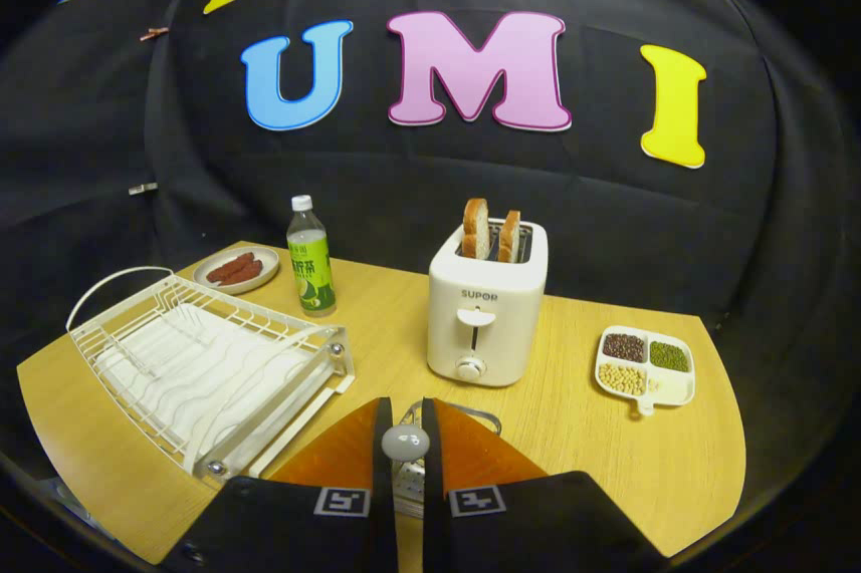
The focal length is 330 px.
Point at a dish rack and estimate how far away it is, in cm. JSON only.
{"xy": [216, 367], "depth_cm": 36.8}
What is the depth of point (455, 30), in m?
0.467
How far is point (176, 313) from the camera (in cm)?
47.3
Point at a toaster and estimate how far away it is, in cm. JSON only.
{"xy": [484, 292], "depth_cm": 30.4}
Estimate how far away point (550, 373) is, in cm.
37.7
